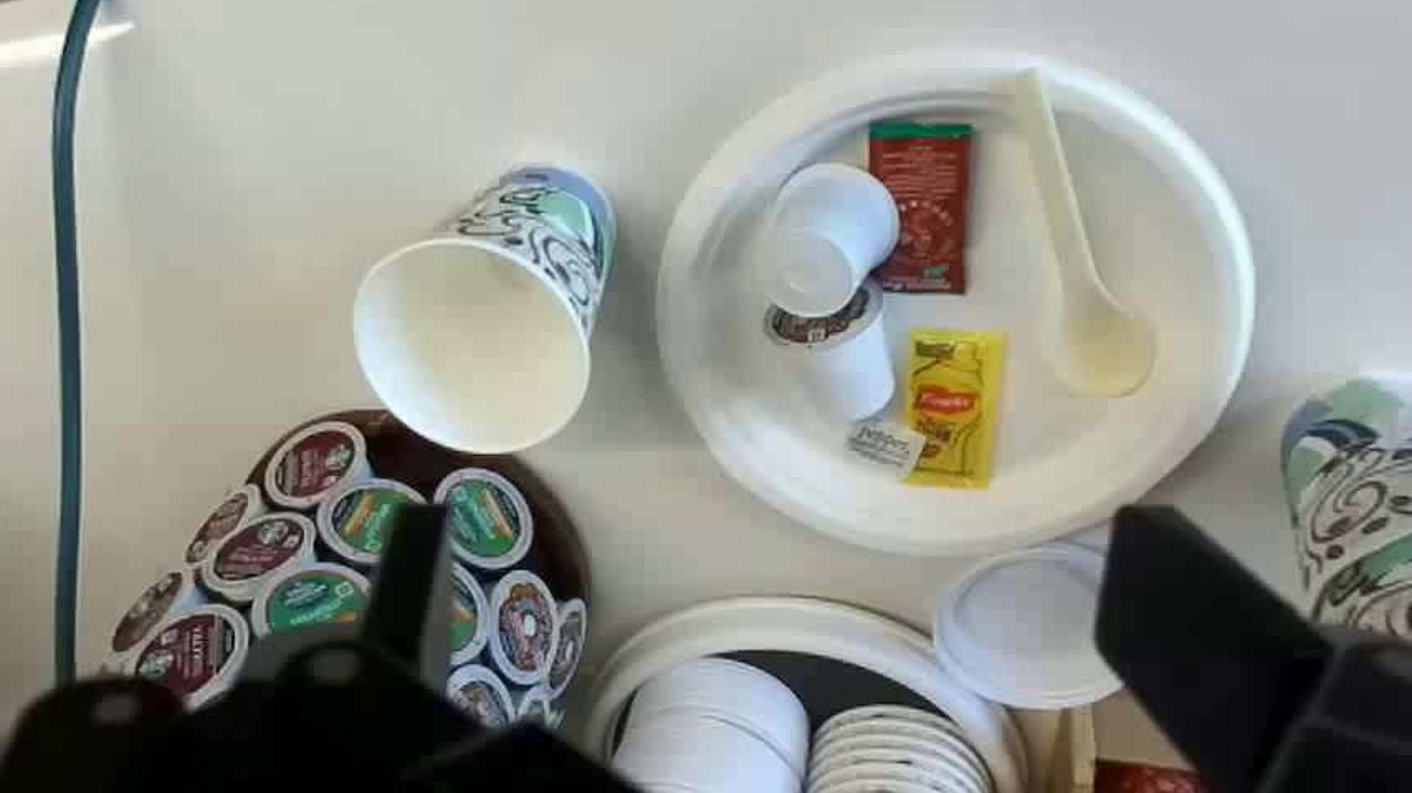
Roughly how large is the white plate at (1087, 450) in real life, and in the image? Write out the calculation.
Real size ≈ 22.3 cm
Edges: (658, 302), (1252, 302)
Size in pixels = 1252 - 658 = 594 px
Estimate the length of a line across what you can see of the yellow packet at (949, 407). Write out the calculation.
Real size ≈ 3.7 cm
Edges: (906, 405), (997, 411)
Size in pixels = √((997 - 906)² + (411 - 405)²) = 91 px
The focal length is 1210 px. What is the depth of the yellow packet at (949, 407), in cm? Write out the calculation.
Distance = focal length · real size / size in pixels = 1210 · 3.7 / 91 = 49.2 cm
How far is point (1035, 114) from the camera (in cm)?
43.3
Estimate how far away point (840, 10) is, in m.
0.447
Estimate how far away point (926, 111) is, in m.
0.452
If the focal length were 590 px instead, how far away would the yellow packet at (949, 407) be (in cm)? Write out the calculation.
Distance = focal length · real size / size in pixels = 590 · 3.7 / 91 = 24.0 cm
